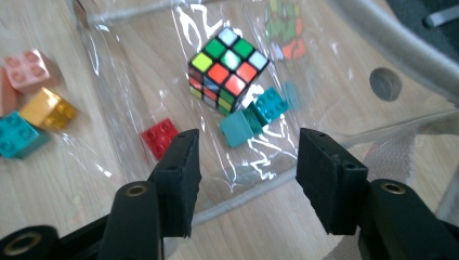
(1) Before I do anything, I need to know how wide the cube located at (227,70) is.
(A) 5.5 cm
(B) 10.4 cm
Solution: A
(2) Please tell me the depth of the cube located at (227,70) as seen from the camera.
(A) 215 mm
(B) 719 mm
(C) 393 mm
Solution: A
